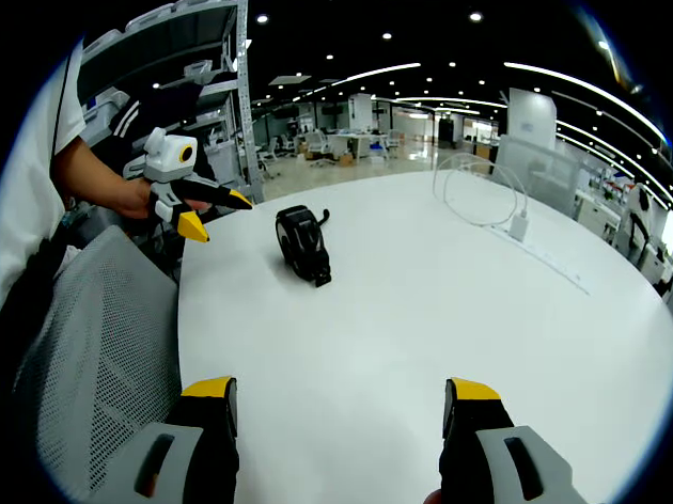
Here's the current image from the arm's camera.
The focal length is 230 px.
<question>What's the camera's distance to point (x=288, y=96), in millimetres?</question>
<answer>4930</answer>
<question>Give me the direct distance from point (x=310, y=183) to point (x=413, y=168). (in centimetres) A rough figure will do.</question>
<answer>204</answer>
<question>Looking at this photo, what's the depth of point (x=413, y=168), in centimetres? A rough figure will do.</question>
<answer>396</answer>
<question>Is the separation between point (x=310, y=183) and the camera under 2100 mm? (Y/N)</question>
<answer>N</answer>
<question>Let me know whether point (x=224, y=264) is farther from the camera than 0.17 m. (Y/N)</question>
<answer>Y</answer>
